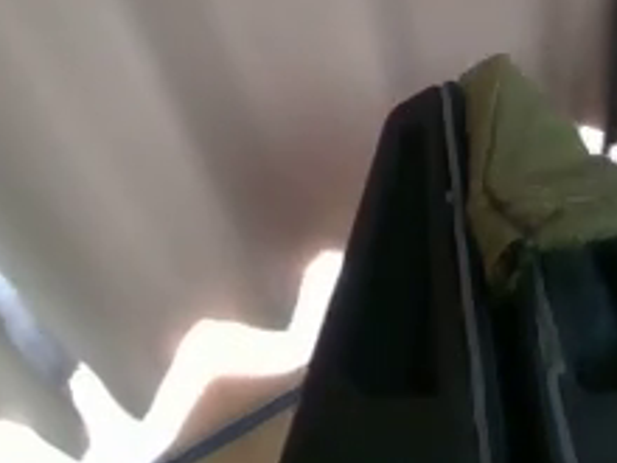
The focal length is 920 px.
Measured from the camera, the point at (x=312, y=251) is 107.2 centimeters away.
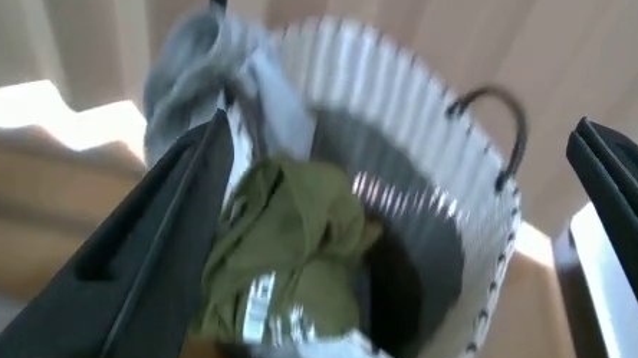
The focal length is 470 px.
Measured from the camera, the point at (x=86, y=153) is 93.3 centimeters away.
